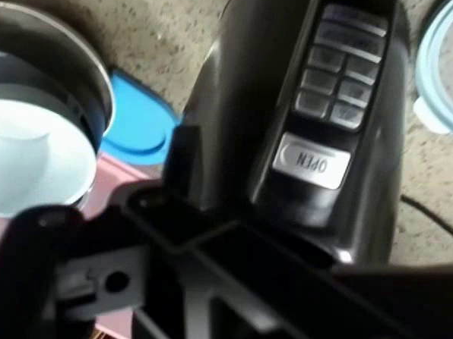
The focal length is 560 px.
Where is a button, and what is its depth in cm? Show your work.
Location: (309, 161)
Edges: (277, 151), (345, 172)
Size in pixels = √((345 − 277)² + (172 − 151)²) = 71 px
Physical size ≈ 3.0 cm
Distance = focal length × physical size / size in pixels = 560 × 3.0 / 71 = 23.7 cm
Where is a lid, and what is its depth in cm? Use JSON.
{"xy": [140, 130], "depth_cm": 58.0}
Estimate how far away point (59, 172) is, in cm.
54.2
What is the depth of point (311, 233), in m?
0.249
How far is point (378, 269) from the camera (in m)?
0.099
